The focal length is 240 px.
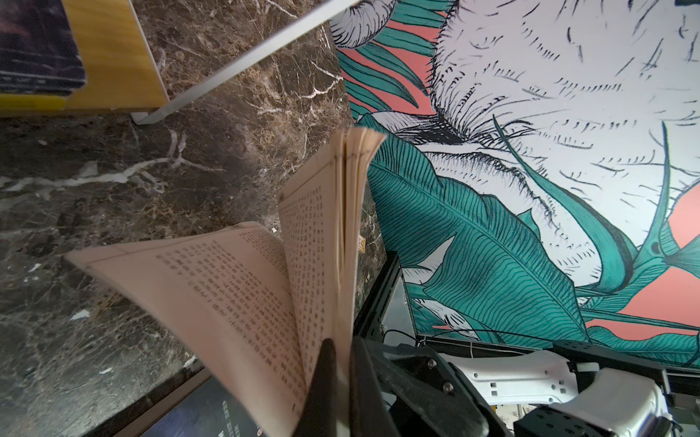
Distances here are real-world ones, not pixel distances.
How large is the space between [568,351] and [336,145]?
19.18 inches

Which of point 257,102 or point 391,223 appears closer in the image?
point 257,102

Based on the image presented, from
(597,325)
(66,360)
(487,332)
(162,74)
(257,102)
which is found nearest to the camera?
(66,360)

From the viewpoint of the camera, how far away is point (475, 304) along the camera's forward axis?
2.160 ft

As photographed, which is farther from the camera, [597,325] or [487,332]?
[487,332]

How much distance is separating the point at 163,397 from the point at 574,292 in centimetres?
74.3

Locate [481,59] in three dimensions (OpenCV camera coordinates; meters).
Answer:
(0.266, -0.271, 0.469)

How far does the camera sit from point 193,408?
0.641 feet

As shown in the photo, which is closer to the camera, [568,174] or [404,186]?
[568,174]

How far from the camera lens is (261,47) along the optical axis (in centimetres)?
13.2

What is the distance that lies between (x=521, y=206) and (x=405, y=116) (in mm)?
310

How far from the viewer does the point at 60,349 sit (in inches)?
5.88

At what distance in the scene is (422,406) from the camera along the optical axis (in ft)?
0.481

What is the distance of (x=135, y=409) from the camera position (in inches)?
6.98

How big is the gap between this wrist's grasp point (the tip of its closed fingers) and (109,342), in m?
0.179

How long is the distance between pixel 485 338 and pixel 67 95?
868 mm

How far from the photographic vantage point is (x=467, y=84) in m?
0.492

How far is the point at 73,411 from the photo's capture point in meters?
0.152

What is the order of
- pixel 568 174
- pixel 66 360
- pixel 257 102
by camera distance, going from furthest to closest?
pixel 568 174
pixel 257 102
pixel 66 360

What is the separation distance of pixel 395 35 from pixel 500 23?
19.1 centimetres

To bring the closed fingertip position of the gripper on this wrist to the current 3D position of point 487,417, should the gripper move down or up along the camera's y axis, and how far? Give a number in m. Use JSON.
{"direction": "down", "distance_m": 0.072}

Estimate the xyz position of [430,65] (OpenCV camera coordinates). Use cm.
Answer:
(18.1, -28.3, 50.9)

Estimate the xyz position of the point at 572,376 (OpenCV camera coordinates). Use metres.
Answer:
(0.322, 0.217, 0.343)

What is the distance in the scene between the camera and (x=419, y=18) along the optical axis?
1.605 feet

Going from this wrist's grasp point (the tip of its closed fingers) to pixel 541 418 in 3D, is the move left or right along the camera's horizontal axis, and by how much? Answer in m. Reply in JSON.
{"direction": "right", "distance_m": 0.192}

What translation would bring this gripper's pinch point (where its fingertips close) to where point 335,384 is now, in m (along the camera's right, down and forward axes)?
(-0.001, -0.005, -0.025)

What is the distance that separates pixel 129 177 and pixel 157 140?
3.8 cm
